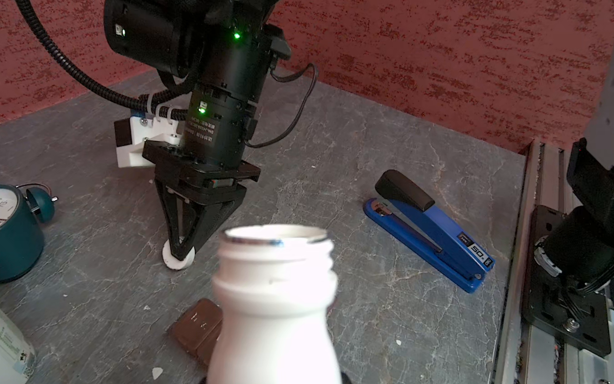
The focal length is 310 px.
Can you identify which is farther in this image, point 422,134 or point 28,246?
point 422,134

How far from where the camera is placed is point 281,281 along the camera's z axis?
2.41 inches

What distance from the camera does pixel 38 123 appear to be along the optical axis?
0.453 metres

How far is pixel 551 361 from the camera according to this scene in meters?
0.303

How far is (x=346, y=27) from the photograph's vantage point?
70.1 centimetres

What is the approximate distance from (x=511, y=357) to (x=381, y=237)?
16.1 centimetres

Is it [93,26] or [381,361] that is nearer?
[381,361]

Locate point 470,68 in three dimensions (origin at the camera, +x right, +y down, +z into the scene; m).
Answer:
(0.298, -0.211, 0.628)

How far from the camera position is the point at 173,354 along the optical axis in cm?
24.4

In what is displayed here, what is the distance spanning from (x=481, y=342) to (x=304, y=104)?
1.532 feet

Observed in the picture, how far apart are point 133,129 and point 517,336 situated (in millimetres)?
419

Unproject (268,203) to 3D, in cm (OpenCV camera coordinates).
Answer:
(-5.3, 1.5, 40.1)

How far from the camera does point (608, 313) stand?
35.3cm

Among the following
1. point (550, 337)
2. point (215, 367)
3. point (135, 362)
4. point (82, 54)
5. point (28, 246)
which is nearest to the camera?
point (215, 367)

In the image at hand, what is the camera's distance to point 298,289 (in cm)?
6.2

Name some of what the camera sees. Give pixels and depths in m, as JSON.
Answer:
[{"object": "small all-white bottle", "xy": [274, 352], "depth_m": 0.062}]

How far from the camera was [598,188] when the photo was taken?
0.294m

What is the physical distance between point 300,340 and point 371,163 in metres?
0.457
